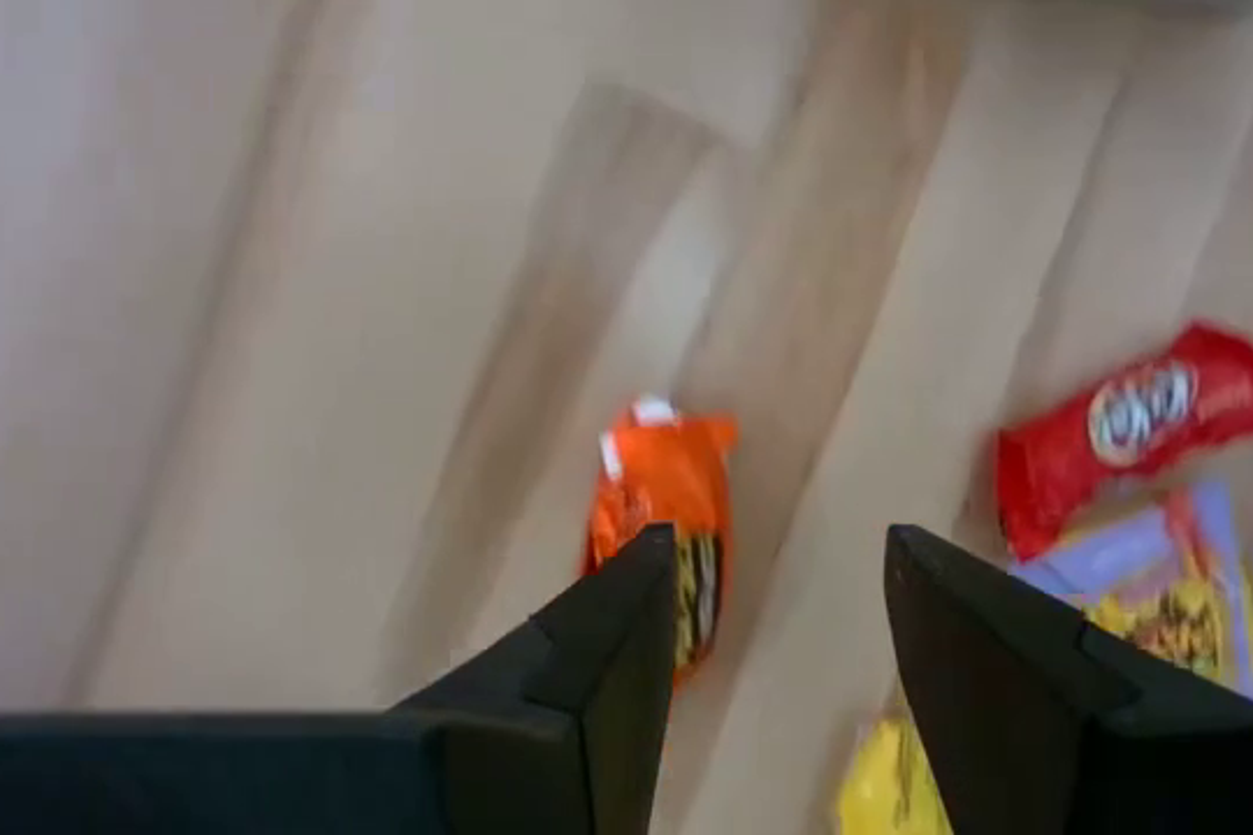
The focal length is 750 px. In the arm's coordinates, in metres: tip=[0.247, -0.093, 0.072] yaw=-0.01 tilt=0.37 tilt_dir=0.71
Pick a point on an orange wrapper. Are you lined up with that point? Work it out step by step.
Orange wrapper: pixel (667, 448)
Going straight down, the gripper lands at: (687, 484)
Error right in the picture ≈ -0.003 m
Error up in the picture ≈ 0.007 m
Picture right, in the arm's axes = (cos(yaw), sin(yaw)) = (cos(-0.01), sin(-0.01)) = (1.000, -0.010)
Picture up, in the arm's axes = (-sin(yaw), cos(yaw)) = (0.010, 1.000)
Move = error right * picture right + error up * picture up = -0.003 * (1.000, -0.010) + 0.007 * (0.010, 1.000) = (-0.003, 0.007) m
New position = tip + move = (0.247, -0.093) + (-0.003, 0.007) = (0.244, -0.086) m
Distance to move = sqrt((-0.003)^2 + 0.007^2) = 0.008 m
Lined up (within 0.02 m)? 0.008 < 0.02, so yes
